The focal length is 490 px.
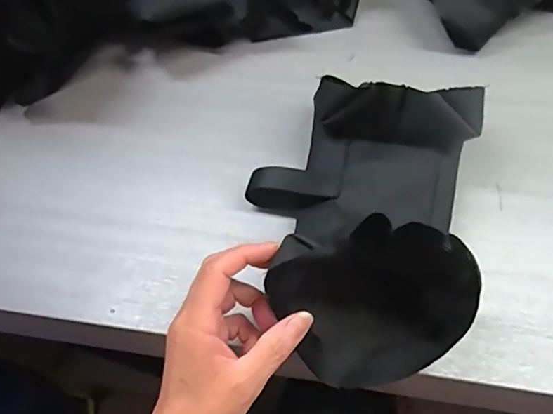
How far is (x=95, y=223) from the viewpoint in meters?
0.461

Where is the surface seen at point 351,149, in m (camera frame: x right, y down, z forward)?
(0.068, -0.052, 0.441)

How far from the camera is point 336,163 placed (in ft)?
1.430

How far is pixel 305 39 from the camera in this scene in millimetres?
545

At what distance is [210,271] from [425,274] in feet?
0.481

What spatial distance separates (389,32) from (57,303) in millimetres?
439

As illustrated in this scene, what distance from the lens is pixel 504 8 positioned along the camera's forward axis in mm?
502

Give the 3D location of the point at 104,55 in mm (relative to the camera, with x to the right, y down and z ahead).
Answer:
(-189, -167, 551)

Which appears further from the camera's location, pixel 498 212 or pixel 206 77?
pixel 206 77

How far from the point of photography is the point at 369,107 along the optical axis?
0.424 m

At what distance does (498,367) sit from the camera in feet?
1.237

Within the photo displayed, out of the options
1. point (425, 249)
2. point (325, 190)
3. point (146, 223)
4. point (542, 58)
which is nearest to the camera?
point (425, 249)

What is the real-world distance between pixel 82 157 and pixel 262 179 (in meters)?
0.189

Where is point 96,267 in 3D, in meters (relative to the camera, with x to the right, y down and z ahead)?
(-0.157, 0.053, 0.439)

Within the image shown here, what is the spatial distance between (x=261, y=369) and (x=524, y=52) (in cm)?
43.6

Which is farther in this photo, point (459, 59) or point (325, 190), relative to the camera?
point (459, 59)

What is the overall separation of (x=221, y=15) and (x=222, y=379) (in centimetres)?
36.0

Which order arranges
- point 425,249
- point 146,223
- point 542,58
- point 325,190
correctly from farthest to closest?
1. point 542,58
2. point 146,223
3. point 325,190
4. point 425,249

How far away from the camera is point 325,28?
22.13 inches

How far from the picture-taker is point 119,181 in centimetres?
48.2

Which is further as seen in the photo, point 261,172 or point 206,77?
point 206,77

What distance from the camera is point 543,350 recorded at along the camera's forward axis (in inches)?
14.97

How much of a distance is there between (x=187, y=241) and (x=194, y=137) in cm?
11.2
